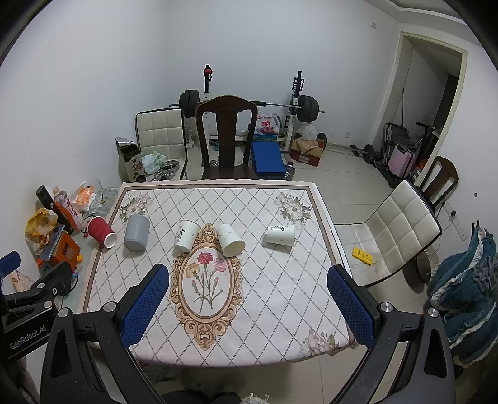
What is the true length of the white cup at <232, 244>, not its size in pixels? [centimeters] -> Around 10 centimetres
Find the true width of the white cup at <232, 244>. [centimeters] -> Around 6 centimetres
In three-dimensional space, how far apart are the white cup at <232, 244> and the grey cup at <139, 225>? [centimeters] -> Around 31 centimetres
